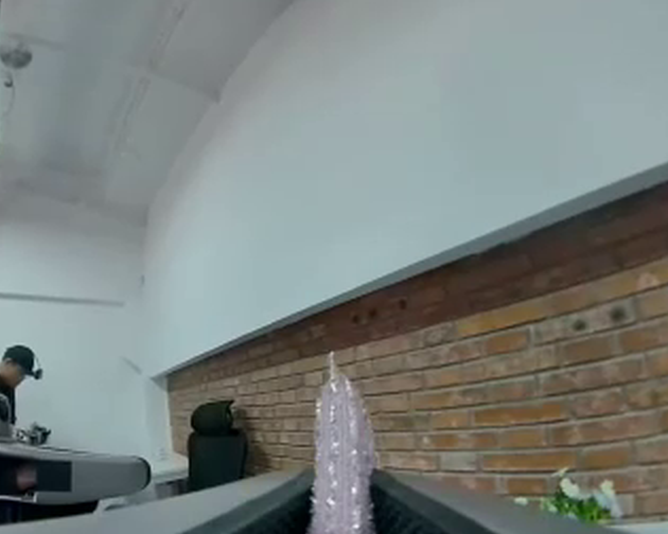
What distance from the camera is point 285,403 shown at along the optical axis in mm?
1259

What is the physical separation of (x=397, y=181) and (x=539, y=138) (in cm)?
35.8

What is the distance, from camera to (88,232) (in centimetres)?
266.1

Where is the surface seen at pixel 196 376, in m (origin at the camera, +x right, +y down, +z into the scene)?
(-0.952, 0.726, 2.025)

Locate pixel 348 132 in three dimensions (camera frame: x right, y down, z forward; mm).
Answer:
(45, -428, 1003)

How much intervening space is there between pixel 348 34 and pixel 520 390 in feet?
4.258

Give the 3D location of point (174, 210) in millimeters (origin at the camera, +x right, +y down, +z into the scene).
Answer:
(-1198, -447, 2326)

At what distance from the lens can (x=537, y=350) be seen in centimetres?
63.4

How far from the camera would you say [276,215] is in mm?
1232

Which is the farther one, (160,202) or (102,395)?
(160,202)

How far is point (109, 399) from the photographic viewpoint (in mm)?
2270

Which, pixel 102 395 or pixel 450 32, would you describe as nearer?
pixel 450 32

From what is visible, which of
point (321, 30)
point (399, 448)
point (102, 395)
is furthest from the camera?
point (102, 395)

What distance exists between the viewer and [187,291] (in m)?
1.871

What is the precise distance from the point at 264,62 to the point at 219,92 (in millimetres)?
570

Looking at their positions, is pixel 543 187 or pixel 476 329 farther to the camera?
pixel 476 329

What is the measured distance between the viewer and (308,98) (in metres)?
1.207

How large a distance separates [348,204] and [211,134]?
4.861 feet

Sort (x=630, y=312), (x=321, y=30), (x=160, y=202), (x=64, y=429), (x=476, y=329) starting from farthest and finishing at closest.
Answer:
(x=160, y=202), (x=64, y=429), (x=321, y=30), (x=476, y=329), (x=630, y=312)

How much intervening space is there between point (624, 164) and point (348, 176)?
701mm

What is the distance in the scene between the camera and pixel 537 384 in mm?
614

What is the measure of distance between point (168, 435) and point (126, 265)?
162.8 centimetres

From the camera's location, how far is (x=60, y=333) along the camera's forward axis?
220.0 cm
